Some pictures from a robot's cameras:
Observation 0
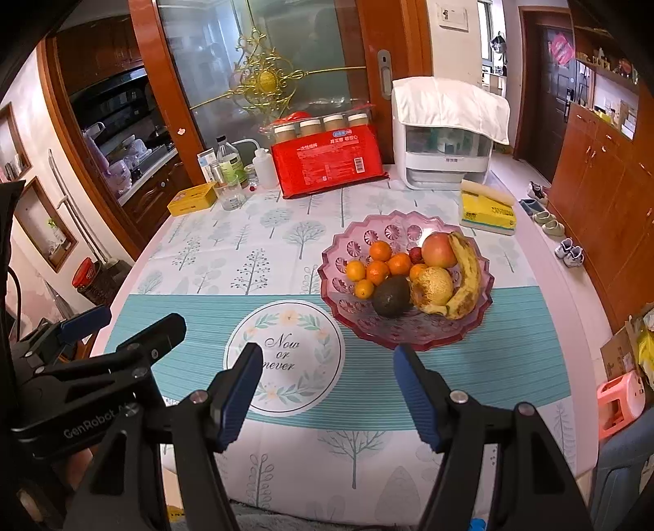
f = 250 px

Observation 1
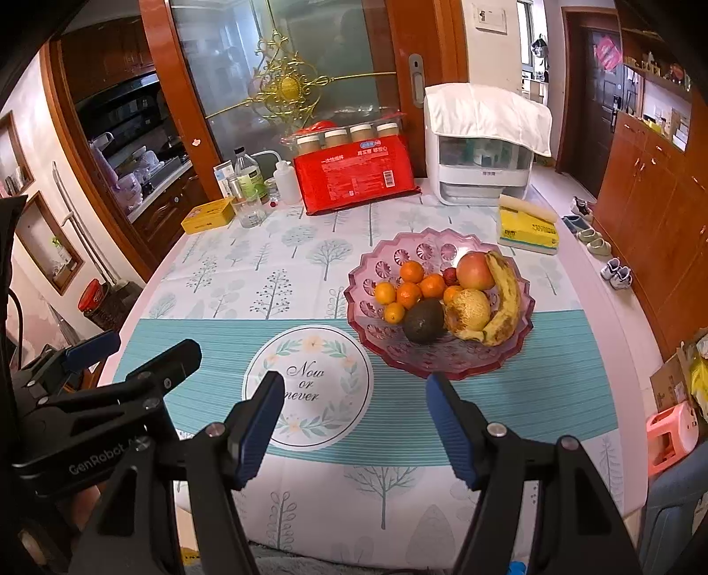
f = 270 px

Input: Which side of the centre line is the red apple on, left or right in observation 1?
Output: Right.
